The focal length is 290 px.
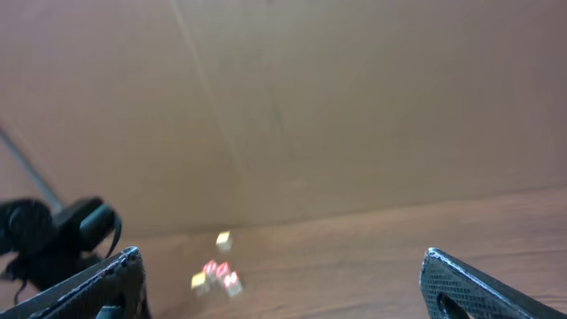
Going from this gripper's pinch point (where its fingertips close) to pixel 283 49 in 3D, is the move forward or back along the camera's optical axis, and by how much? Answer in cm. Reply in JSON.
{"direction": "forward", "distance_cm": 47.4}

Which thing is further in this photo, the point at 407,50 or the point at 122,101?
the point at 122,101

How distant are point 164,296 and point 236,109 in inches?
18.60

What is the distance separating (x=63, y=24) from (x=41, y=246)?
1.734ft

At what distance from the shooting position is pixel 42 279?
360 mm

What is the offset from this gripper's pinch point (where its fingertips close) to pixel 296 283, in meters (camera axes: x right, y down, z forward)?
(0.032, 0.226, 0.503)

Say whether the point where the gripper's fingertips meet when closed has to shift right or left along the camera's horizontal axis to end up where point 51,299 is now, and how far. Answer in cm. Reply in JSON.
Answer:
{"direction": "left", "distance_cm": 4.9}

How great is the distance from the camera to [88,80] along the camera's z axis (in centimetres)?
69.1

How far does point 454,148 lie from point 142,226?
90.9 cm

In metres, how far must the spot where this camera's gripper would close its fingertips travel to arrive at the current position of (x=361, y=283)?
0.523

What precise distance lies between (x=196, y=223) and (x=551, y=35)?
2.954 feet

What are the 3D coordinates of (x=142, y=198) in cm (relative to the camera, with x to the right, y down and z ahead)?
(-41.7, 11.9, 85.8)

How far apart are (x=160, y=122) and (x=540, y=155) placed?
842mm

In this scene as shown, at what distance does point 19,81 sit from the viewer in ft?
2.415

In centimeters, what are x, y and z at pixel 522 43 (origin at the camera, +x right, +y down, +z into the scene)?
(41.7, -19.8, 49.3)

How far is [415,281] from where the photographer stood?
520 millimetres

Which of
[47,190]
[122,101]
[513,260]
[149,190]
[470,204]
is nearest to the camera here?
[513,260]

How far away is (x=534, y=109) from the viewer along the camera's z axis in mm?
541

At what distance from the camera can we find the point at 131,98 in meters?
0.692

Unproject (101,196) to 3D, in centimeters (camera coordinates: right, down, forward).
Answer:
(-56.6, 12.0, 89.8)

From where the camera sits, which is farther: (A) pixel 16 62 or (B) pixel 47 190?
(B) pixel 47 190

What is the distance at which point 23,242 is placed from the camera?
0.336 meters

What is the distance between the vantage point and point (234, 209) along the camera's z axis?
2.628ft

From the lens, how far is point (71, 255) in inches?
15.39

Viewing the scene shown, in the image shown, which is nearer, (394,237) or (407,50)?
(407,50)

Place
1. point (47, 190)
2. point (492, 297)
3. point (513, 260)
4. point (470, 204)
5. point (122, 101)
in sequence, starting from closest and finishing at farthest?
point (492, 297) → point (513, 260) → point (470, 204) → point (122, 101) → point (47, 190)

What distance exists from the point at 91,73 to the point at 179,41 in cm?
25.5
